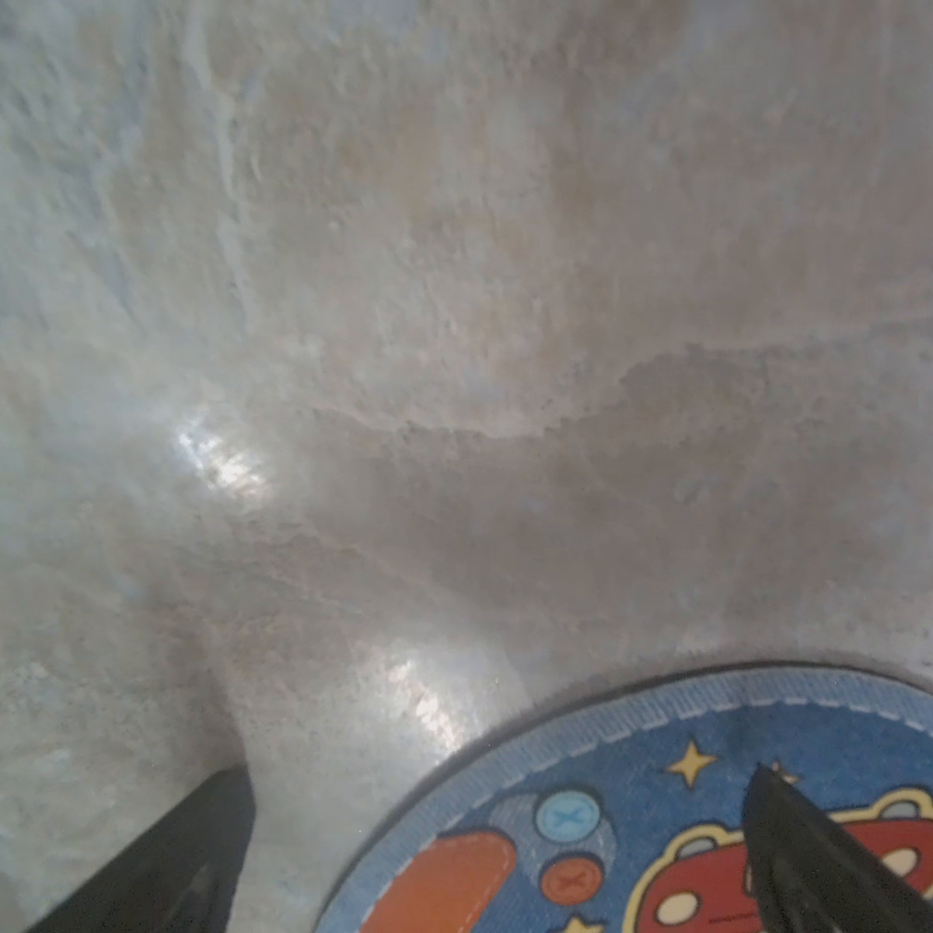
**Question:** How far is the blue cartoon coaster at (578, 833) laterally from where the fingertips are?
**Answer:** 0.6 inches to the right

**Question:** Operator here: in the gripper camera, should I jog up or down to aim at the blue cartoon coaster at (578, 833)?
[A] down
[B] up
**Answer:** [A]

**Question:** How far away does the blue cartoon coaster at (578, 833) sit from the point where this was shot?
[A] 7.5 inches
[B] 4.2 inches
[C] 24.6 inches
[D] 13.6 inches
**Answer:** [B]

